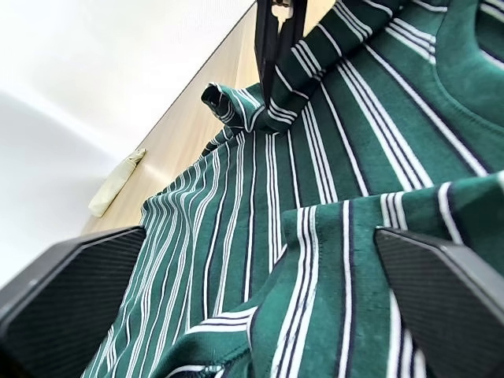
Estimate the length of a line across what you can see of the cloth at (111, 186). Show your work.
Real size ≈ 22.5 cm
Opposite edges: (92, 214), (138, 149)
Size in the image = √((138 - 92)² + (214 - 149)²) = 80 px
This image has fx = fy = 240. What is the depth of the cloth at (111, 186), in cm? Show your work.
Distance from the camera = focal length · real size / size in the image = 240 · 22.5 / 80 = 67.5 cm
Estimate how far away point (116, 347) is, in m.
0.233
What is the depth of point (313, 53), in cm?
18.1
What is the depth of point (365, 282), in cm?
9.4
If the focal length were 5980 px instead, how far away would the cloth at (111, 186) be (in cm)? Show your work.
Distance from the camera = focal length · real size / size in the image = 5980 · 22.5 / 80 = 1681.9 cm
